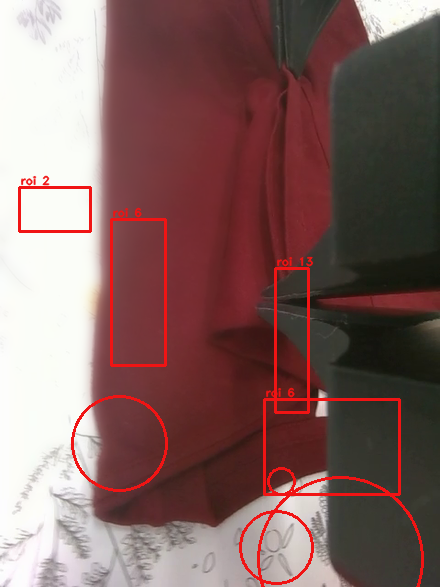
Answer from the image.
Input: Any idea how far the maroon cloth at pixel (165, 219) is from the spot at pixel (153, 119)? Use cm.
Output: 7.5 centimeters.
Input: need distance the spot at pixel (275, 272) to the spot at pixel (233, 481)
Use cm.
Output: 10.6 centimeters.
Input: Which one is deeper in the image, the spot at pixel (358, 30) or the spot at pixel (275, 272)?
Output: The spot at pixel (358, 30).
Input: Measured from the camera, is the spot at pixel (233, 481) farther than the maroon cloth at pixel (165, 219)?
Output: Nope.
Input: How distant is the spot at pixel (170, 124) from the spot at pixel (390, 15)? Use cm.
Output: 35.6 centimeters.
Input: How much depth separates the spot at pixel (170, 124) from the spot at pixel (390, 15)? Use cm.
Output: 17.8 centimeters.
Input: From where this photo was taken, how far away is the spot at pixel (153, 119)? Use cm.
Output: 22.5 centimeters.
